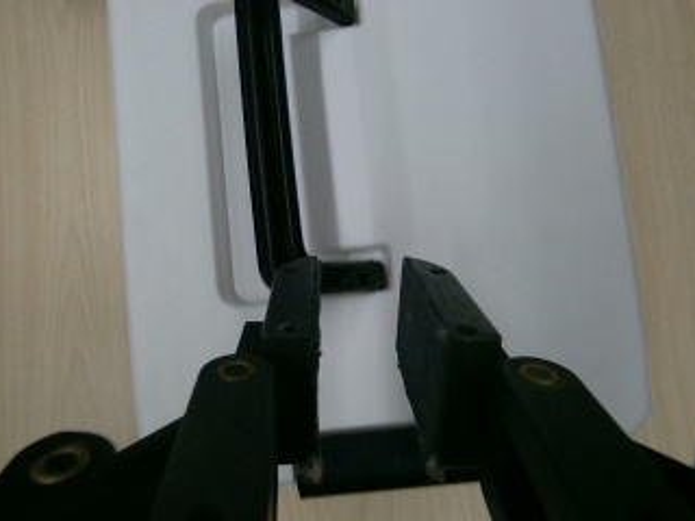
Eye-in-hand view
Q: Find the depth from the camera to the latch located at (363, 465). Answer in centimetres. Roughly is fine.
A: 15 cm, roughly.
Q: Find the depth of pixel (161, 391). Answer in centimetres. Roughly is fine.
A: 16 cm, roughly.
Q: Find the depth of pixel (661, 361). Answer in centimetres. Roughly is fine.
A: 31 cm, roughly.
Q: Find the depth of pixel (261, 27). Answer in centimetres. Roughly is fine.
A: 16 cm, roughly.
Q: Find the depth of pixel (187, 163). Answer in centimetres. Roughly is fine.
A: 16 cm, roughly.
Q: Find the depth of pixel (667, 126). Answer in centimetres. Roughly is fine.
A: 32 cm, roughly.
